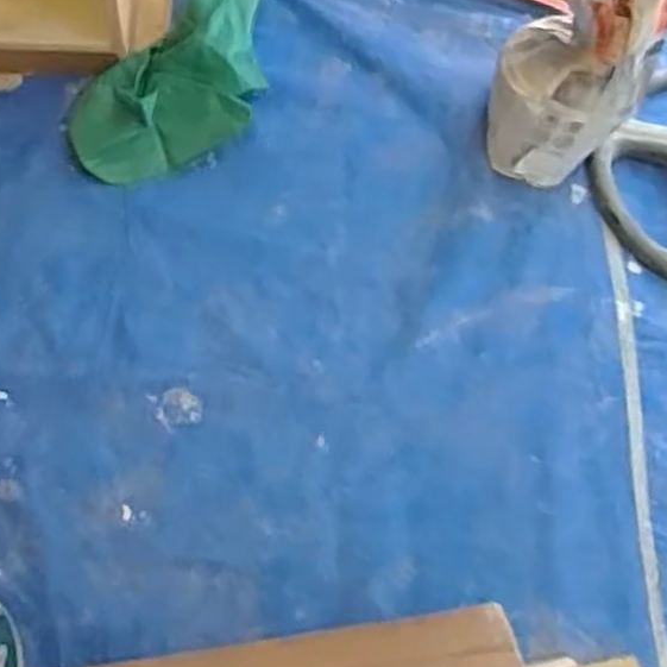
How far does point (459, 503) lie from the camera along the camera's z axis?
134.6 centimetres

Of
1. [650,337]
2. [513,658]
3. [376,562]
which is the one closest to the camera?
[513,658]

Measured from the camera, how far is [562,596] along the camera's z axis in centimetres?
135.0

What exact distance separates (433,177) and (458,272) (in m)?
0.183

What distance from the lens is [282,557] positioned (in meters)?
1.311

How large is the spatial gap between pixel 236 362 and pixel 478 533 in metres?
0.453

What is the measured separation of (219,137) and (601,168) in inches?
26.65

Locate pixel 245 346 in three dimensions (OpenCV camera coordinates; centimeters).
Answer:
(-14.4, 2.1, 143.9)

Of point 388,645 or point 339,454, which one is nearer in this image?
point 388,645

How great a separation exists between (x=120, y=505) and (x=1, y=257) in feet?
1.542

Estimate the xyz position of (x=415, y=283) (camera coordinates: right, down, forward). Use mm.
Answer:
(138, -85, 1500)

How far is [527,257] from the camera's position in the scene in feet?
4.992

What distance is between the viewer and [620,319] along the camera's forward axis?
4.896 ft

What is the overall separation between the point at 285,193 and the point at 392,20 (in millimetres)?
431

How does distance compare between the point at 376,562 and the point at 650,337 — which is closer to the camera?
the point at 376,562

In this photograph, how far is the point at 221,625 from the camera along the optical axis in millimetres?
1274

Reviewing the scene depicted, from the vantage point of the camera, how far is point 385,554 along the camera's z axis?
4.333 feet

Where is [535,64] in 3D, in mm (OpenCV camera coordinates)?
(331, -441, 1436)

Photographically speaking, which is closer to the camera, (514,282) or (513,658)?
(513,658)

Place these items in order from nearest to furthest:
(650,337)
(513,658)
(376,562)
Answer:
1. (513,658)
2. (376,562)
3. (650,337)

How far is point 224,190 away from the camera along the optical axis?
1516mm

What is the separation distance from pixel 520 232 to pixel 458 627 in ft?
2.309

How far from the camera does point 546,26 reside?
57.35 inches
